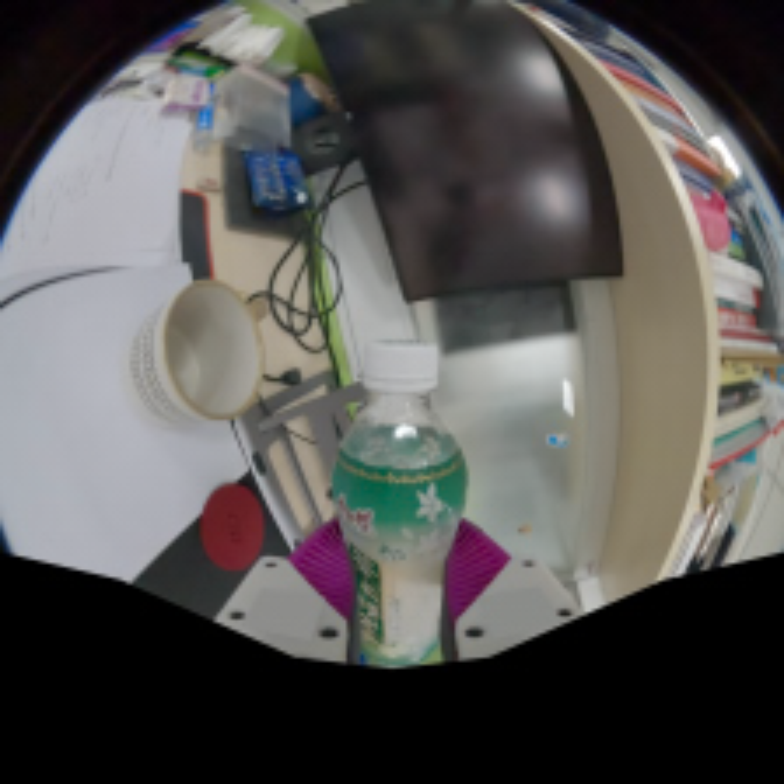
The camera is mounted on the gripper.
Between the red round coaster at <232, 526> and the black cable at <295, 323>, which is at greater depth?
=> Seen from the camera, of the red round coaster at <232, 526> and the black cable at <295, 323> the further one is the black cable.
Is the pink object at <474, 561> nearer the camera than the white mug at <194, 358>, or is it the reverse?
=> From the camera's viewpoint, the closer of the pink object at <474, 561> and the white mug at <194, 358> is the pink object.
